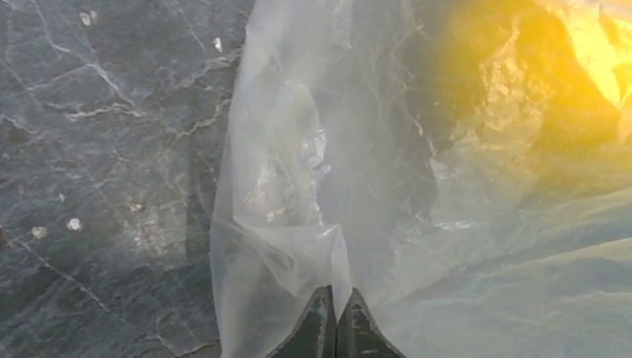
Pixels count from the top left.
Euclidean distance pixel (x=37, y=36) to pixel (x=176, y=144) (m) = 0.036
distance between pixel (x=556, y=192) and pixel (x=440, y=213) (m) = 0.040
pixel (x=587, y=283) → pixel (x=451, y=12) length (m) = 0.093
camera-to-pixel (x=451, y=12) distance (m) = 0.158
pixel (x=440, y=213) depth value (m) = 0.157
